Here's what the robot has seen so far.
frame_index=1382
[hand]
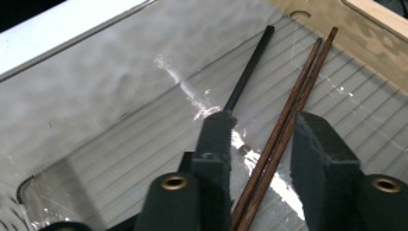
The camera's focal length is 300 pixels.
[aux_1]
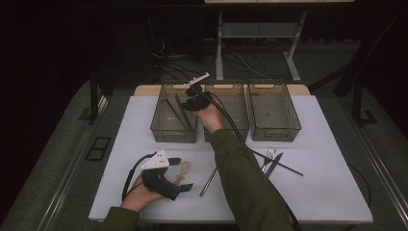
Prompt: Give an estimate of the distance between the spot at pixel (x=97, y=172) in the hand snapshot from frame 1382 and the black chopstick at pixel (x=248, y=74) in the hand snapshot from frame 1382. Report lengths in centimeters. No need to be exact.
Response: 12

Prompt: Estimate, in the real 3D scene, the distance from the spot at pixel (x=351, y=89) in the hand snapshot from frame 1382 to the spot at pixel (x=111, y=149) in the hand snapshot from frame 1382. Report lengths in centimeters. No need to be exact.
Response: 17

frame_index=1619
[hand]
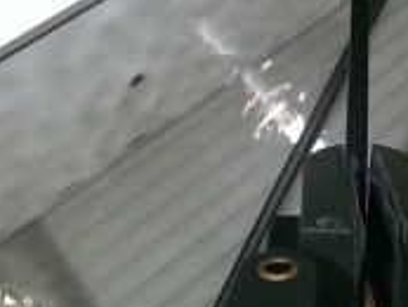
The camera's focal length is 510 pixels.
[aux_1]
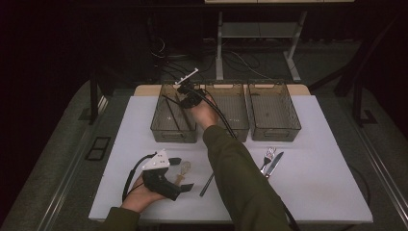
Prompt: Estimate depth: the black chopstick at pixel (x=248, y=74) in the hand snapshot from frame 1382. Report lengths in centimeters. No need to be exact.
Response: 23

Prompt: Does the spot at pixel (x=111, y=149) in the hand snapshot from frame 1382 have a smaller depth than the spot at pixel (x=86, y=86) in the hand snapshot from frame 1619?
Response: no

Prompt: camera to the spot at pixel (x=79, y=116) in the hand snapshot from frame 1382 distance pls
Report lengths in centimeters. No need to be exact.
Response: 20

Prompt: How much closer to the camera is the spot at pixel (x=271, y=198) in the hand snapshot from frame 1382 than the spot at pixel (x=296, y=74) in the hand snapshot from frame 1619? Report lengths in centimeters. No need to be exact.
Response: 3

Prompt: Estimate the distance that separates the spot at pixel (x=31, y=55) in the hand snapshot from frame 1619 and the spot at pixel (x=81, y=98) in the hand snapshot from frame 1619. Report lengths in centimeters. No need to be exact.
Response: 3

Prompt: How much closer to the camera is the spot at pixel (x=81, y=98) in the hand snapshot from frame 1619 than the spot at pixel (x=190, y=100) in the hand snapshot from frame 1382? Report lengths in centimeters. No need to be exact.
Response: 4

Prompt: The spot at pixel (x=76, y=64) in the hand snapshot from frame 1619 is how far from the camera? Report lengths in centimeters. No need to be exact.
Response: 17

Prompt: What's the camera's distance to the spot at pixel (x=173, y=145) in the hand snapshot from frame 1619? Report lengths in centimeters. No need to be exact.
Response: 21

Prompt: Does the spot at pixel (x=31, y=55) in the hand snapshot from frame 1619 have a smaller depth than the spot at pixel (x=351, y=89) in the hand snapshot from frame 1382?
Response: yes

